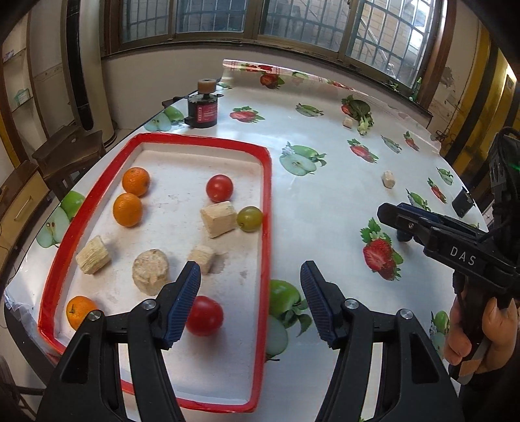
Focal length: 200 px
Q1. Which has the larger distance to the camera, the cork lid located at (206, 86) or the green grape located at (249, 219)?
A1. the cork lid

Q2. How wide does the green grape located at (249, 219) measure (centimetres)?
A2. 2.7 centimetres

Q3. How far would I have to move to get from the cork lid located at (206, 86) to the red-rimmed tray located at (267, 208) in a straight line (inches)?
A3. 9.7 inches

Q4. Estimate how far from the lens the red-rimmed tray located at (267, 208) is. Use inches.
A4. 8.1 inches

